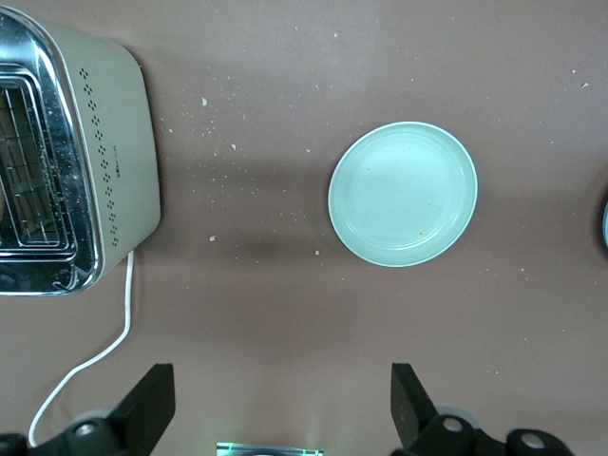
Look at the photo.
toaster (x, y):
(104,180)
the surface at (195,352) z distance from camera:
595 mm
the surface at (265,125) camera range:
477 mm
